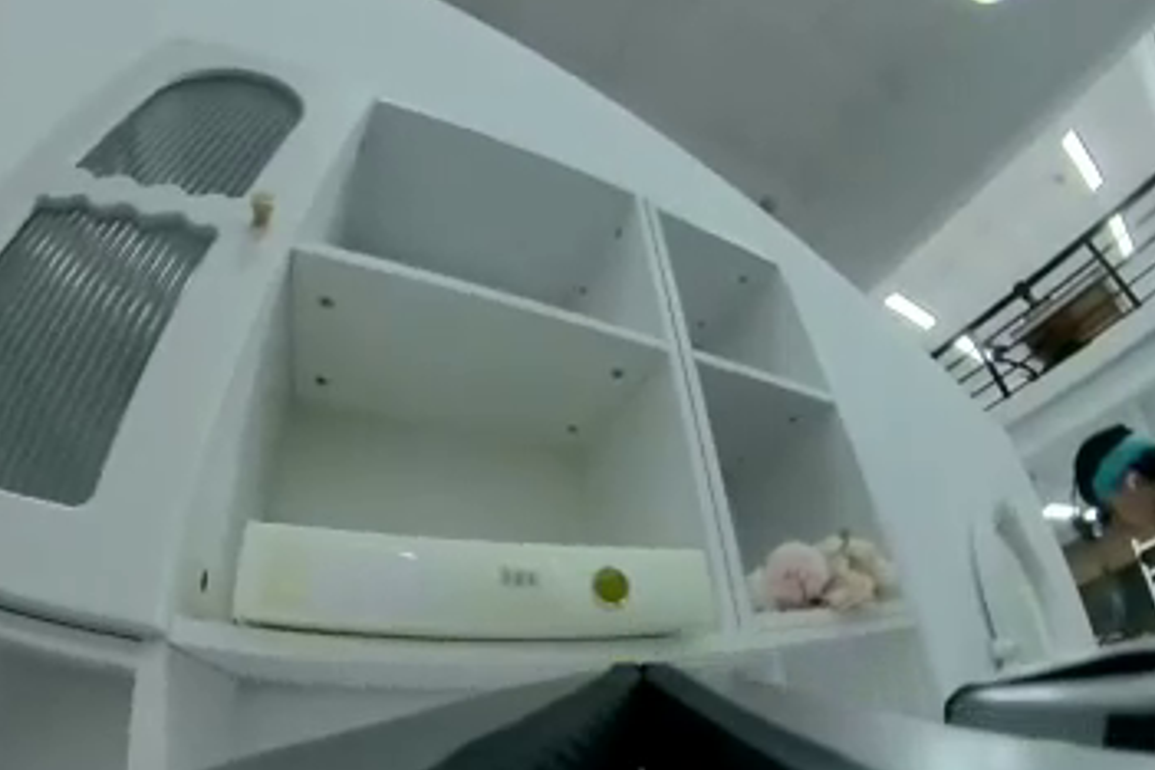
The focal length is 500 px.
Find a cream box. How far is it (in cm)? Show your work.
Pixel: (465, 580)
Edge pixels: (471, 640), (477, 541)
Size in pixels = sqrt((477 - 471)^2 + (640 - 541)^2) = 99 px
Real size ≈ 6.2 cm
Distance = focal length * real size / size in pixels = 500 * 6.2 / 99 = 31.3 cm
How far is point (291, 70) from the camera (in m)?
0.46
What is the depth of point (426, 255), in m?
0.73
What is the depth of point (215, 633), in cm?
21.9
